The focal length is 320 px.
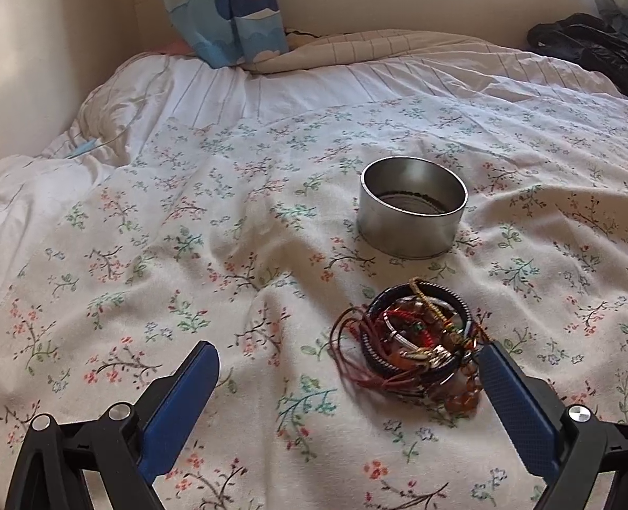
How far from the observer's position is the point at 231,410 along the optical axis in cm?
18.5

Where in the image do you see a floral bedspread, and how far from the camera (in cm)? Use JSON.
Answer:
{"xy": [223, 279], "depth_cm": 30.9}

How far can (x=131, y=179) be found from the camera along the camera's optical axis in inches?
16.00

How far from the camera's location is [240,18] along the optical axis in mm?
749

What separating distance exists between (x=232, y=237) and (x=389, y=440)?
255 mm

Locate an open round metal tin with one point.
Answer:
(412, 206)

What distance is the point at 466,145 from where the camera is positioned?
1.192 ft

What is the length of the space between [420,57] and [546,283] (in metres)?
0.758

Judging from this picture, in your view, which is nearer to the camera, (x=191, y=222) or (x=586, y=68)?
(x=191, y=222)

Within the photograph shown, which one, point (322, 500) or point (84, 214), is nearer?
point (322, 500)

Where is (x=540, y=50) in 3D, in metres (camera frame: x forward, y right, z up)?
(0.696, 0.709, 0.671)

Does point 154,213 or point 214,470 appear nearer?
point 214,470

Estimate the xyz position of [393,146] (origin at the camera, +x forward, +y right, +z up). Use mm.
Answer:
(408, 105, 147)

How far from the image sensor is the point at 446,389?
0.173m

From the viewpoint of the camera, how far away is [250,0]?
0.732m

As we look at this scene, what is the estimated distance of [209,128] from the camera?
1.956 ft

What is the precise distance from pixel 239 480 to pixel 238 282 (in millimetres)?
181

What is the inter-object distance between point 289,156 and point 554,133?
1.395ft

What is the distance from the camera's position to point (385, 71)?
0.700m
